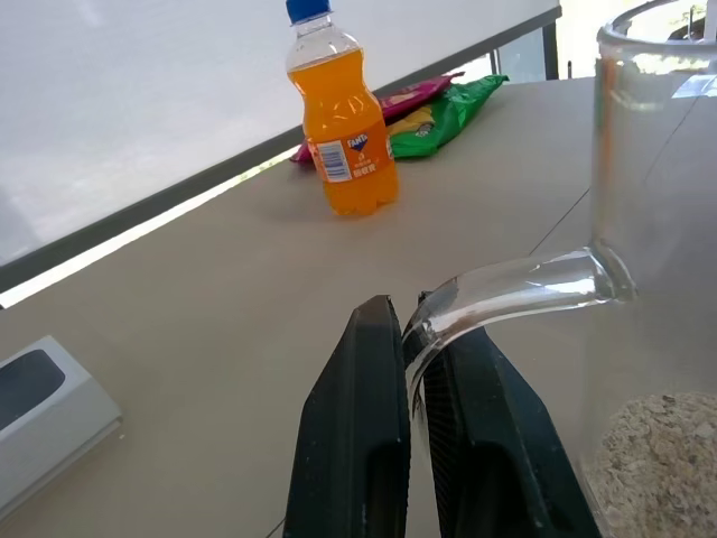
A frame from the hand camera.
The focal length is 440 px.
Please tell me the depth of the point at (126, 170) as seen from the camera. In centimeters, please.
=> approximately 62 centimeters
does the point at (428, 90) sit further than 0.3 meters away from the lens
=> yes
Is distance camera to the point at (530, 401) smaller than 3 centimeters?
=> no
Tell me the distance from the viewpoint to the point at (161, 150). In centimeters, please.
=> approximately 65 centimeters
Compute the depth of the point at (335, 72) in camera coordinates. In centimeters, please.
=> approximately 33 centimeters
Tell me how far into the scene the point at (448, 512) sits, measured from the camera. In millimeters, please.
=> approximately 67 millimeters
